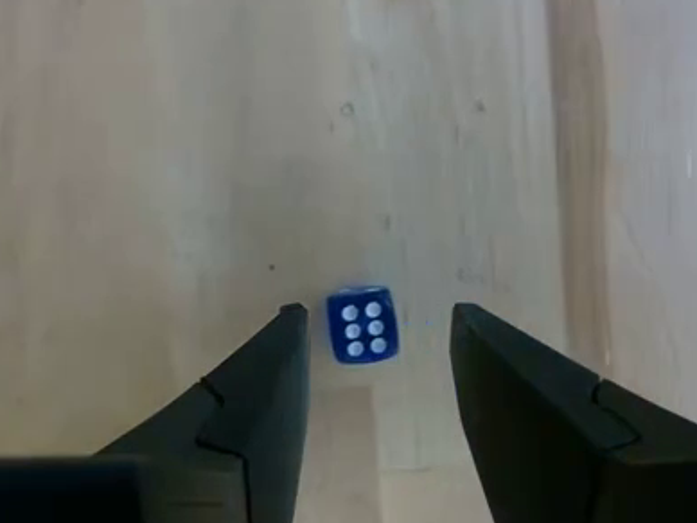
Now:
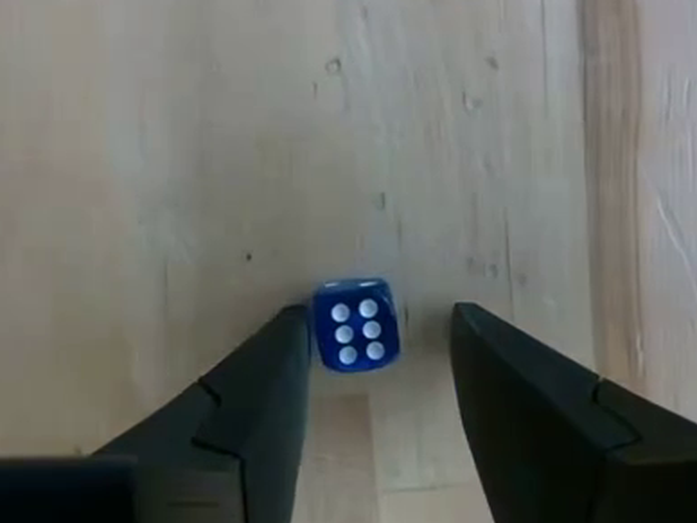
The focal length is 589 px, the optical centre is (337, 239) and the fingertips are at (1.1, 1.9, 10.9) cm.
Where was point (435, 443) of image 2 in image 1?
[432, 428]
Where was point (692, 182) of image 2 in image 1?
[650, 208]
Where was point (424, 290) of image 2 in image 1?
[422, 295]
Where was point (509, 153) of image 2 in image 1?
[494, 182]
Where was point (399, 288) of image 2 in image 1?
[399, 293]
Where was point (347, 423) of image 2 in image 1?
[353, 411]
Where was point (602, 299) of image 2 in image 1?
[573, 305]
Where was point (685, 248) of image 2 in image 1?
[645, 263]
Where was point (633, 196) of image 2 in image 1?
[600, 219]
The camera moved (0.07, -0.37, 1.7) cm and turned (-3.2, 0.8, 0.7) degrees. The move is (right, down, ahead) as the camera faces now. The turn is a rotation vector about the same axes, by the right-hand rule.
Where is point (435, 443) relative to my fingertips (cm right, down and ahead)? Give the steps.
In image 1: (432, 428)
Lens distortion: small
Without the rotation = (432, 428) rotated by (3.2, -0.8, -0.7) degrees = (424, 391)
Disparity in y = 391 − 443 = -52 px
Pixels from centre = 391 − 239 = 152 px
Depth = (focal length × move down − pixels from centre × move ahead) ÷ disparity = (589 × (-0.37) − 152 × 1.7) ÷ (-52) = (-217.93 − 258.4) ÷ (-52) = -476.33 ÷ (-52) = 9.2 cm
Right of the camera = (x − centre x) × depth ÷ focal length = (435 − 337) × 9.2 ÷ 589 = 1.5 cm
Down from the camera = (y − centre y) × depth ÷ focal length = (443 − 239) × 9.2 ÷ 589 = 3.2 cm
Offset = (right, down, depth) − fingertips = (1.5, 3.2, 9.2) − (1.1, 1.9, 10.9) = (0.4, 1.3, -1.7) cm
Between the fingers? yes
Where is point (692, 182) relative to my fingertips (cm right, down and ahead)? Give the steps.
In image 1: (650, 208)
Lens distortion: small
Without the rotation = (650, 208) rotated by (3.2, -0.8, -0.7) degrees = (640, 171)
Disparity in x = 640 − 692 = -52 px
Pixels from centre = 640 − 337 = 303 px
Depth = (focal length × move right − pixels from centre × move ahead) ÷ disparity = (589 × 0.07 − 303 × 1.7) ÷ (-52) = (41.23 − 515.1) ÷ (-52) = -473.87 ÷ (-52) = 9.1 cm
Right of the camera = (x − centre x) × depth ÷ focal length = (692 − 337) × 9.1 ÷ 589 = 5.5 cm
Down from the camera = (y − centre y) × depth ÷ focal length = (182 − 239) × 9.1 ÷ 589 = -0.9 cm
Offset = (right, down, depth) − fingertips = (5.5, -0.9, 9.1) − (1.1, 1.9, 10.9) = (4.4, -2.8, -1.8) cm
Between the fingers? no
